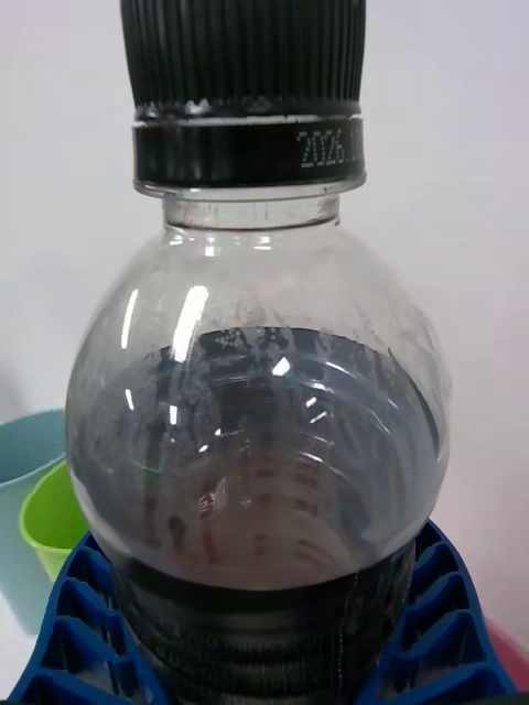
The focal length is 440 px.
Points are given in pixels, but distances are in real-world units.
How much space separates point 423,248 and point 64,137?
0.37 meters

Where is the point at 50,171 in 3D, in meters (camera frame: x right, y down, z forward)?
(-0.232, -0.204, 0.475)

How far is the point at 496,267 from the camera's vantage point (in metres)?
0.32

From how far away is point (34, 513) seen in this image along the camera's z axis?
386 millimetres

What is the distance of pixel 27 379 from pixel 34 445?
1.037ft

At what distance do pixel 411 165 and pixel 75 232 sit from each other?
36.6cm

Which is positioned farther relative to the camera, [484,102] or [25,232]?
[25,232]

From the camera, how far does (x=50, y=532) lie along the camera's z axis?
39.6 cm

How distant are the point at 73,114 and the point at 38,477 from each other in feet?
1.18

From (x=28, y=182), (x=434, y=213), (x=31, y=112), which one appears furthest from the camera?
(x=28, y=182)

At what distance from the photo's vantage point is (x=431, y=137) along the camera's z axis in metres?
0.31

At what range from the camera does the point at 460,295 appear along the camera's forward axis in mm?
338

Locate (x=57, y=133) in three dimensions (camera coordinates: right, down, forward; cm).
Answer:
(-20.7, -22.8, 44.0)

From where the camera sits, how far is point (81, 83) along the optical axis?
390mm

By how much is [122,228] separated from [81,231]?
0.07 meters

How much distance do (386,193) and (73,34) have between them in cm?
30.6

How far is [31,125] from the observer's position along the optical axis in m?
0.47

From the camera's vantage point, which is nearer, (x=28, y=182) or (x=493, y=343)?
(x=493, y=343)

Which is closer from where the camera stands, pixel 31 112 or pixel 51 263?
pixel 31 112

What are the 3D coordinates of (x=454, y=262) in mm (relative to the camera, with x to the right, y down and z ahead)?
(149, -72, 331)

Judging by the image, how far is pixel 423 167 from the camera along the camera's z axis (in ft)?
1.04

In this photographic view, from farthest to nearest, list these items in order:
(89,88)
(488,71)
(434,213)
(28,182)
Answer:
(28,182), (89,88), (434,213), (488,71)

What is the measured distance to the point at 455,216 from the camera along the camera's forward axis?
318mm
